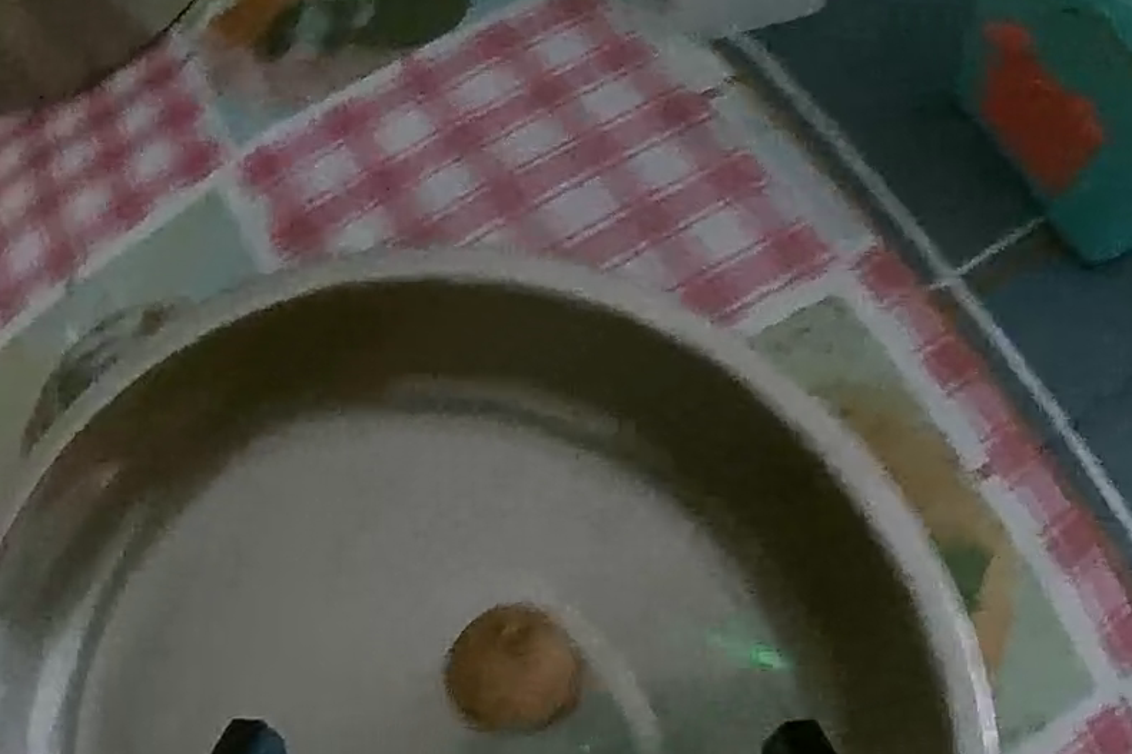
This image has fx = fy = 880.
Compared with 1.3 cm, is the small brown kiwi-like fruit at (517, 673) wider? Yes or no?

Yes.

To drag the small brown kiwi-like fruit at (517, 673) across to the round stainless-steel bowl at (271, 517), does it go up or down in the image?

Up.

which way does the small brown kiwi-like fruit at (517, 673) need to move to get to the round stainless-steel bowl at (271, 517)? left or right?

Left.

